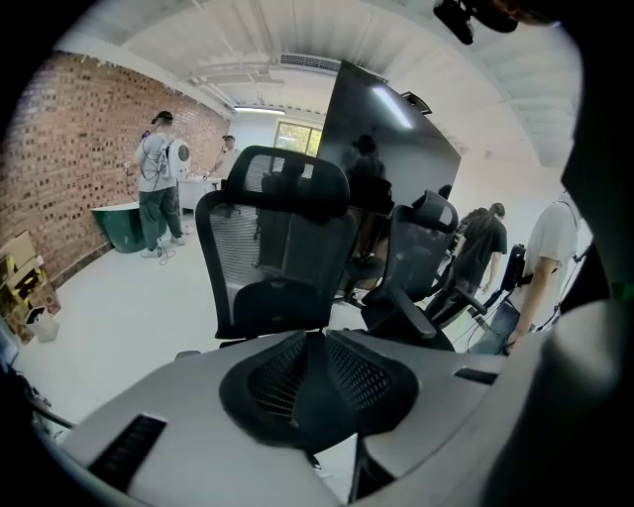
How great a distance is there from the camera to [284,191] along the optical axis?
1.248 ft

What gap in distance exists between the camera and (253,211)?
1.240ft

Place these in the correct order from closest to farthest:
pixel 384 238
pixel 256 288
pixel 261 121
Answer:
pixel 256 288 → pixel 384 238 → pixel 261 121

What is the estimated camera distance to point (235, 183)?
0.326 meters

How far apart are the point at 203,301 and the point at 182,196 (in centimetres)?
281.0

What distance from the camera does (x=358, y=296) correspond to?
5.319ft

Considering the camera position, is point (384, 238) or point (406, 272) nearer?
point (406, 272)

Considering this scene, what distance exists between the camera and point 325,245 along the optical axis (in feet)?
1.596

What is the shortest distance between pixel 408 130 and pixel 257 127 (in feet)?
12.904

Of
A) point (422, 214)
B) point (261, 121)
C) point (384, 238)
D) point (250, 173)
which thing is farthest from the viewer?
point (261, 121)

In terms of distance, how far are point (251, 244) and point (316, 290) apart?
28.6 centimetres

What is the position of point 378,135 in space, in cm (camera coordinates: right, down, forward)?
(30.8, -59.9, 61.9)

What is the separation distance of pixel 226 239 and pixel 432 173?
125.7cm

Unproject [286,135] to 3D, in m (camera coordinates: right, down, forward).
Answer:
(-0.812, -2.997, 3.209)

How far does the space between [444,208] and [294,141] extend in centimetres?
396.9

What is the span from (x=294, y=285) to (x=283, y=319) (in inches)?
6.03

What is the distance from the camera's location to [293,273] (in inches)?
19.43

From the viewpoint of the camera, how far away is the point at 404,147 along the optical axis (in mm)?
686

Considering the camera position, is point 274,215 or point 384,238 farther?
point 384,238

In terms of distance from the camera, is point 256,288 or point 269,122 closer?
point 256,288

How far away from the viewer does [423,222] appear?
26.67 inches

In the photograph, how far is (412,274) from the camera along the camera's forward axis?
761 millimetres

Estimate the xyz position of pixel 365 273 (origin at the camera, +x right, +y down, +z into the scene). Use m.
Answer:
(0.342, 0.160, 1.066)
